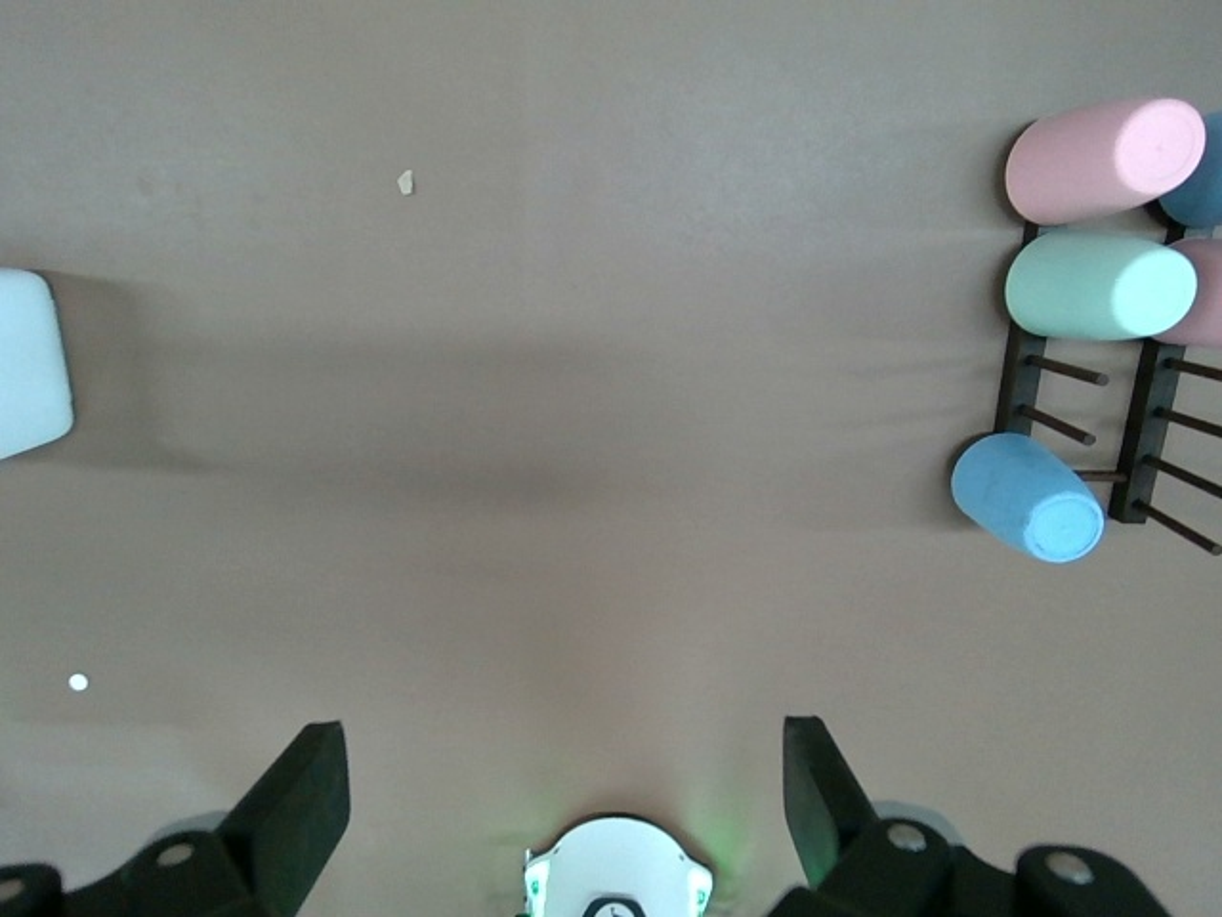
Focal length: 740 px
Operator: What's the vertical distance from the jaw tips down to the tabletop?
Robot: I'd estimate 45.9 centimeters.
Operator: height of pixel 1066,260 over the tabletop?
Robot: It's 6.7 centimeters up.
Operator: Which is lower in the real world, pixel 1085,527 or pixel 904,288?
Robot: Pixel 904,288 is lower.
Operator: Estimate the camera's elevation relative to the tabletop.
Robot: The camera is at 59.8 centimeters.
